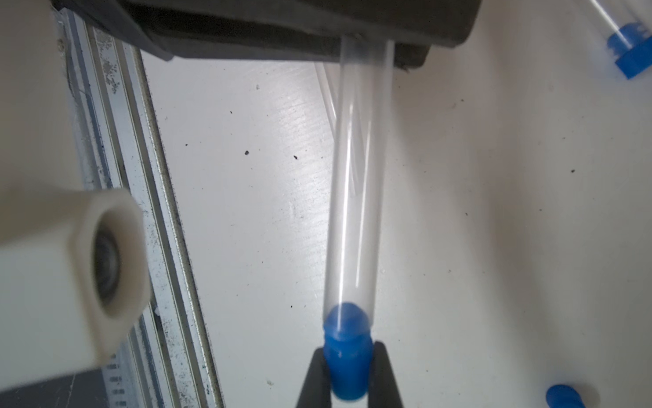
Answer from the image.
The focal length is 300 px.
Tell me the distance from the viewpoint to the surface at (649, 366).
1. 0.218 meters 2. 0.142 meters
2.
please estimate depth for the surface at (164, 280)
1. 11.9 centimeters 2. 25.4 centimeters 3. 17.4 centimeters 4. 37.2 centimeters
2.
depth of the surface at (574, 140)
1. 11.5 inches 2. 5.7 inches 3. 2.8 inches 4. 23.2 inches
2.
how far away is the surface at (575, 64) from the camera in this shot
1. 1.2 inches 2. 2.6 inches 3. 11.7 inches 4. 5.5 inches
4.
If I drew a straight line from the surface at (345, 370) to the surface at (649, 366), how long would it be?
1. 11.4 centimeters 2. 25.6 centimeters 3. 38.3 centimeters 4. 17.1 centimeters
4.
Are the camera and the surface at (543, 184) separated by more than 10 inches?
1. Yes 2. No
2.
